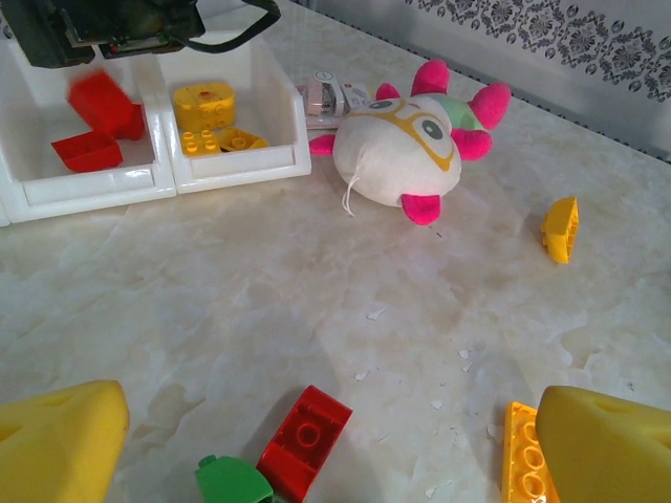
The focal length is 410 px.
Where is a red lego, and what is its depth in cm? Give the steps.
Pixel: (295, 456)
Opposite edges: (278, 431), (326, 458)
Size in pixels = √((326 − 278)² + (458 − 431)²) = 55 px
Real size ≈ 3.2 cm
Depth = focal length × real size / size in pixels = 410 × 3.2 / 55 = 23.9 cm
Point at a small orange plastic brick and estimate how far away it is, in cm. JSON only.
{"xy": [527, 481], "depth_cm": 24.5}
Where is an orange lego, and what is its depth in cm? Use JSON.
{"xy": [560, 225], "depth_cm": 36.4}
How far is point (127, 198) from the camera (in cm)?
33.0
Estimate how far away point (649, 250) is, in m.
0.41
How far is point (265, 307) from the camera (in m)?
0.31
